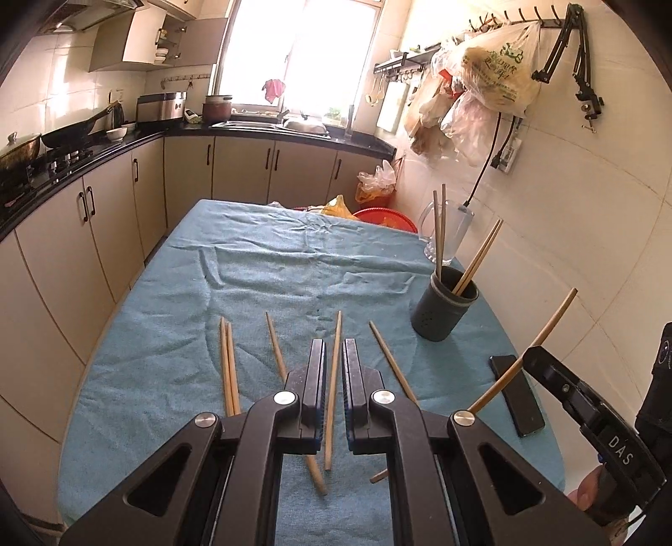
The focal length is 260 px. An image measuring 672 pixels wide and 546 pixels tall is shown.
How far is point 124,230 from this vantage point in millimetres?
988

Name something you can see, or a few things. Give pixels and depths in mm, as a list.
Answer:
- grey holder [441, 318]: 368 mm
- dark phone [518, 398]: 314 mm
- stick [333, 378]: 303 mm
- blue-clothed counter [251, 269]: 430 mm

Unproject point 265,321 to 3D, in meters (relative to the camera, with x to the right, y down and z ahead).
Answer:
(-0.096, 0.057, 0.351)

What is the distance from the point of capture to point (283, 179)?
1459mm

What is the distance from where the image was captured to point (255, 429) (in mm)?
63

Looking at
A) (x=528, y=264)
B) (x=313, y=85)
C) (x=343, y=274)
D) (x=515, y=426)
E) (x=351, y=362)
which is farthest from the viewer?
(x=313, y=85)

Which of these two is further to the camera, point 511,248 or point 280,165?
point 280,165

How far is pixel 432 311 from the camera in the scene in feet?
1.223

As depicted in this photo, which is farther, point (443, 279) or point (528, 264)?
point (528, 264)

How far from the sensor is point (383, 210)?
1080 millimetres

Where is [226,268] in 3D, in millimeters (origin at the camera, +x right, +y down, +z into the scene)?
(-184, -20, 414)

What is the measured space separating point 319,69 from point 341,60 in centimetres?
18.3

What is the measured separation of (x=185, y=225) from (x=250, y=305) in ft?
0.905

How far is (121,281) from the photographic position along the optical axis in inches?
40.14

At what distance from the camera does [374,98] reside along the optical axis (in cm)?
152.5

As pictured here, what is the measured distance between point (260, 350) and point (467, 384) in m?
0.308

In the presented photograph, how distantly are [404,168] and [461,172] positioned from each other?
0.509 metres

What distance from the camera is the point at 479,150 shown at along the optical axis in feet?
2.142
